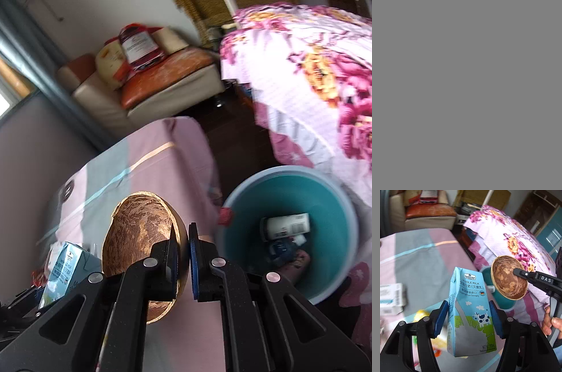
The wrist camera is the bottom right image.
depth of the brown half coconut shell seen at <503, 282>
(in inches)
8.0 in.
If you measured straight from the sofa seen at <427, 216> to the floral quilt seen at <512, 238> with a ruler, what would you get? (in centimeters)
Straight line: 89.3 cm.
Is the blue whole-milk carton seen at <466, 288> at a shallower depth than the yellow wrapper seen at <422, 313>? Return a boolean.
True
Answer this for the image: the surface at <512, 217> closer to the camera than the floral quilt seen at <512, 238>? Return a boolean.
False
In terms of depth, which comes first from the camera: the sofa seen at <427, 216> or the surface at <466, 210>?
The sofa seen at <427, 216>, it seems.
